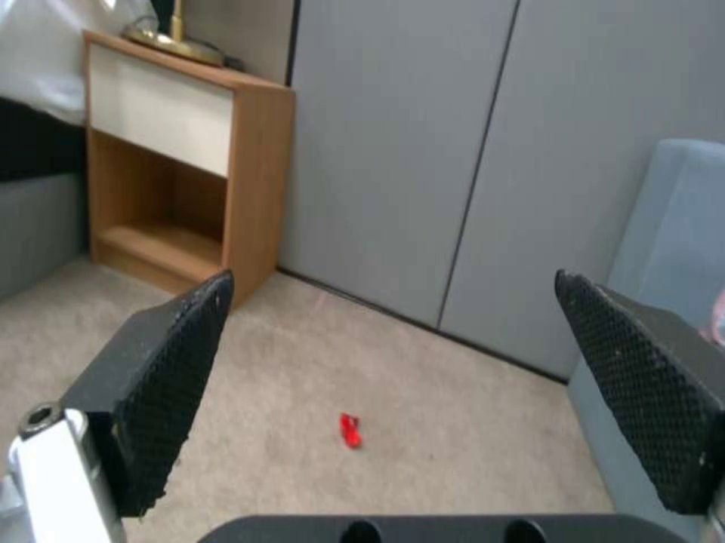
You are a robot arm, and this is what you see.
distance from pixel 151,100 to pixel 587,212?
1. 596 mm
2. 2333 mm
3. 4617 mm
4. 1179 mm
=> 4
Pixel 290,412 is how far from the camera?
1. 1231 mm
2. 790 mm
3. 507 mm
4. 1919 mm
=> 2
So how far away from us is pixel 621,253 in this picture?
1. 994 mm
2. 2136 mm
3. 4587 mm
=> 1
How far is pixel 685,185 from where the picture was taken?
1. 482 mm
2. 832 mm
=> 2
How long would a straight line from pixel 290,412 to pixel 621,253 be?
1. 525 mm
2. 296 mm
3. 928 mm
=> 3
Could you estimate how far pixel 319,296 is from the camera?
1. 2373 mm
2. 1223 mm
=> 2
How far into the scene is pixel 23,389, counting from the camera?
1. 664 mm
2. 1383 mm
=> 1
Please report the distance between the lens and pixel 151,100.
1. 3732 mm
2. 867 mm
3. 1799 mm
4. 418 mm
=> 2
